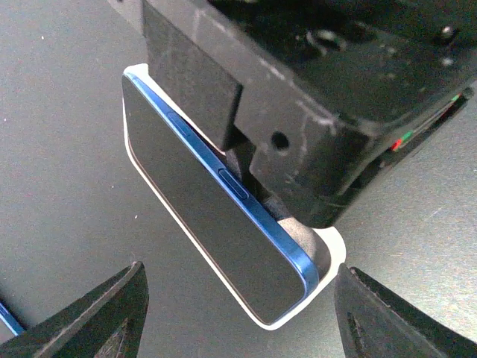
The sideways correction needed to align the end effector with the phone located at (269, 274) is 1.2 cm right.
